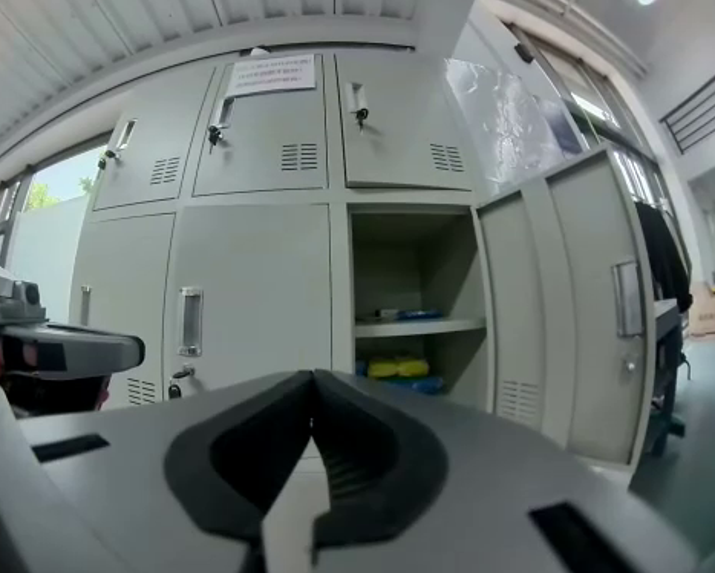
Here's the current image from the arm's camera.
Q1. In terms of distance from the camera, by what margin does the point at 472,181 exceed the point at 336,311? Report lengths in centimeters.
A1. 6.9

Q2. Can you estimate how far the point at 225,147 is from the point at 336,311? Report lengths in centimeters.
A2. 38.7

Q3. Range to the point at 404,111? Report lengths in centimeters.
A3. 41.8

Q4. Distance of the point at 161,104 from the lens? Report lengths in centimeters.
A4. 34.7

Q5. Find the real distance, not the image one, between the point at 472,181 and the point at 242,68. Report lengths in centimeters.
A5. 62.0

Q6. Of the point at 242,68 and the point at 241,351, which lies nearer to the camera?
A6. point at 241,351

Q7. Please tell me the depth of the point at 225,147 as seen from the camera. Report lengths in centimeters.
A7. 36.1

